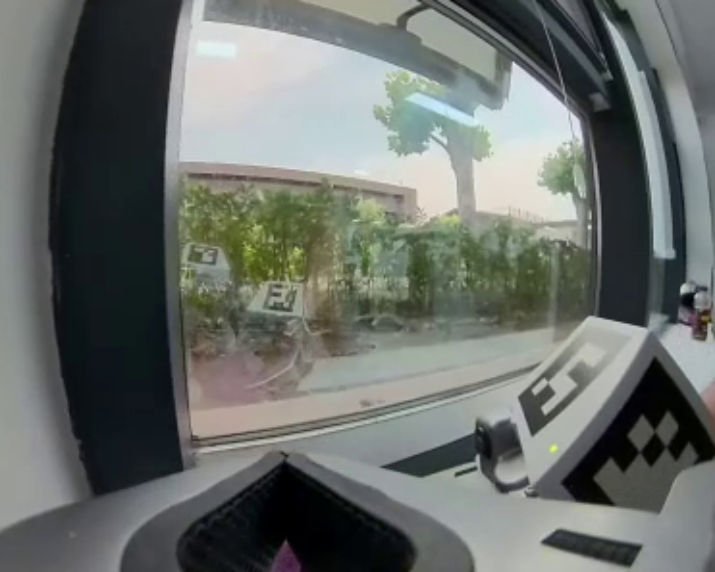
Less than 5 inches between the lens and pixel (49, 311)? Yes or no?
Answer:
Yes.
Please tell me the depth of pixel (309, 349) as seen from the camera. Reply in plain English.
Answer:
Pixel (309, 349) sits 11.2 inches from the camera.
Straight-line distance, pixel (334, 376) to pixel (388, 120)? Reply in plain English.
Answer:
Taking depth into account, pixel (334, 376) and pixel (388, 120) are 11.9 inches apart.
Which of the two, pixel (388, 120) or pixel (434, 459), is further from the camera? Reply in plain English.
Answer:
Depth comparison of pixel (388, 120) and pixel (434, 459): the farther is pixel (388, 120).
What depth does the camera see pixel (120, 195) at? Reply in plain English.
Answer:
The camera is separated from pixel (120, 195) by 3.1 inches.
